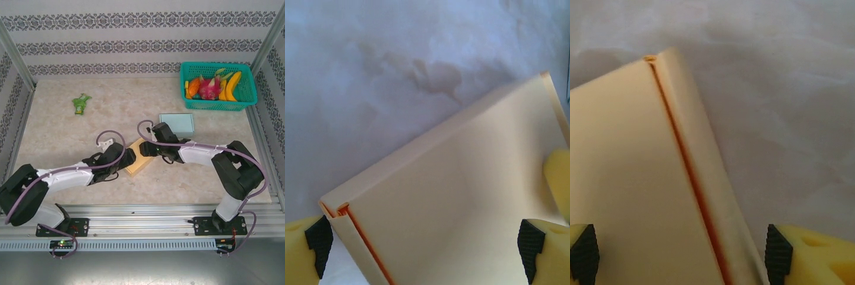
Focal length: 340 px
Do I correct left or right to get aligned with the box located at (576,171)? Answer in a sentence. For the box located at (576,171), it's left.
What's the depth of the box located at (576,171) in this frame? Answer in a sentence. Its depth is about 10.9 cm.
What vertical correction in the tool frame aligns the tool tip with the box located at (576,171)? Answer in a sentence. Jog 0.8 cm up.
